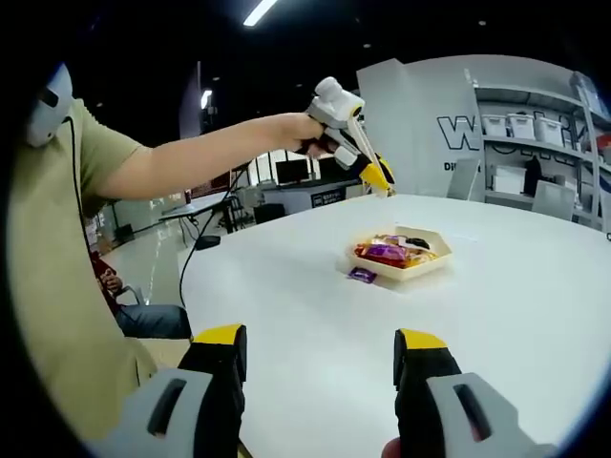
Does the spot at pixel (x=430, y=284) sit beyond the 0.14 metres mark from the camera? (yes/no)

Yes.

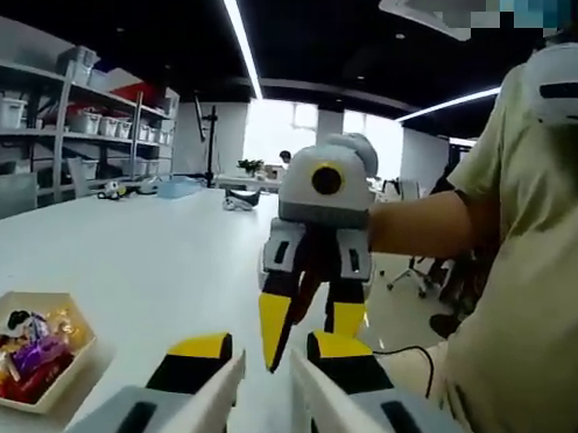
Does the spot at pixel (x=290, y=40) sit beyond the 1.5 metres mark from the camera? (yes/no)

Yes.

